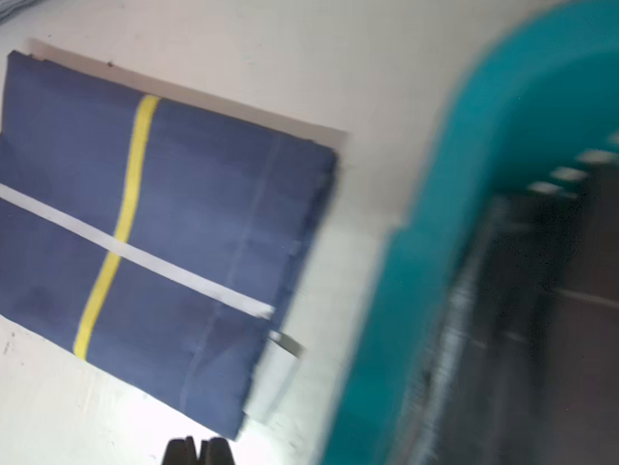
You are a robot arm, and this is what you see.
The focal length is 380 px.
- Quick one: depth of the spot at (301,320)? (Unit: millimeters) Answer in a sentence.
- Seen from the camera, the spot at (301,320) lies at a depth of 215 millimetres.
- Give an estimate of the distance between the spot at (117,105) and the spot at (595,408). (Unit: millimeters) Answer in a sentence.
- A straight line from the spot at (117,105) to the spot at (595,408) would be 245 millimetres long.
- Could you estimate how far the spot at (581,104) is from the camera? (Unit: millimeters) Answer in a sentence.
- As far as I can tell, the spot at (581,104) is 130 millimetres from the camera.
